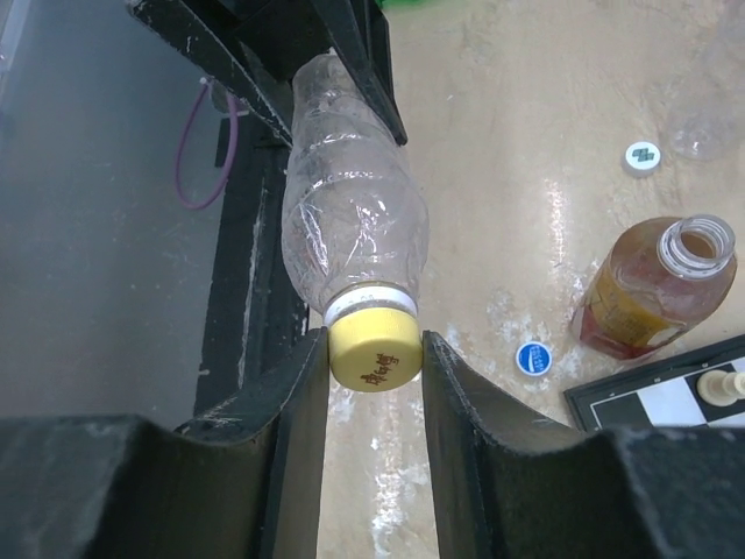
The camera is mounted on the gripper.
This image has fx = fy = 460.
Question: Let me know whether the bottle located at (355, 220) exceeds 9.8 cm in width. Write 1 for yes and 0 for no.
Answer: 0

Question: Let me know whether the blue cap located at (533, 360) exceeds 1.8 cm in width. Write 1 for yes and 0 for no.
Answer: 1

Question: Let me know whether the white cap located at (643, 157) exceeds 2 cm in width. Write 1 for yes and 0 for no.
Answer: 1

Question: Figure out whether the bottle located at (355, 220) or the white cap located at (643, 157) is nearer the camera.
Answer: the bottle

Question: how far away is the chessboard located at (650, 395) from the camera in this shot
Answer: 34.6 cm

